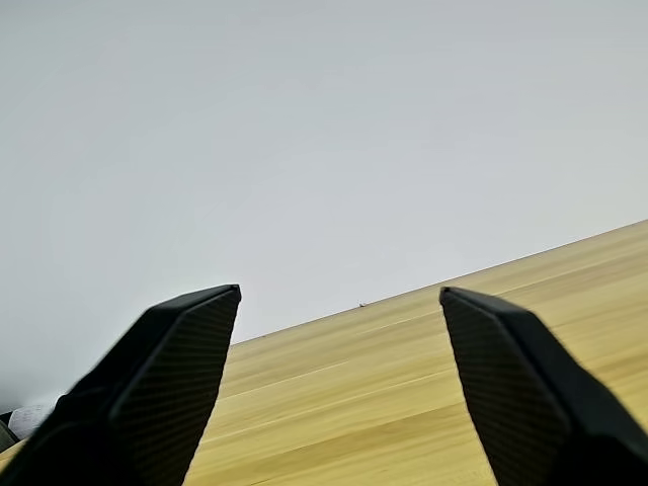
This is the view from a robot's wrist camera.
checking depth order, the surface at (x=147, y=344) or the surface at (x=23, y=321) nearer the camera? Use a full sentence.
=> Comparing the surface at (x=147, y=344) with the surface at (x=23, y=321), the nearer to the camera is the surface at (x=147, y=344).
Estimate the distance from the camera to the pale wall at (x=305, y=122). Round it. Use a full sentence.
=> The picture puts the pale wall at (x=305, y=122) at a depth of 71 centimetres.
So how far away from us is the surface at (x=325, y=109) in this picture? Round it. Use a full sentence.
=> The surface at (x=325, y=109) lies at roughly 71 centimetres from the camera.
The surface at (x=171, y=315) to the surface at (x=7, y=207), how far? Round it. Use a full sentence.
=> The vector from the surface at (x=171, y=315) to the surface at (x=7, y=207) has a length of 100 centimetres.
I'm trying to figure out if the surface at (x=171, y=315) or the surface at (x=41, y=298) is closer to the camera. Which? Use a full sentence.
=> The nearer to the camera, of the surface at (x=171, y=315) and the surface at (x=41, y=298), is the surface at (x=171, y=315).
Say the depth of the surface at (x=7, y=207). Round it. Use a full sentence.
=> The camera is separated from the surface at (x=7, y=207) by 73 centimetres.
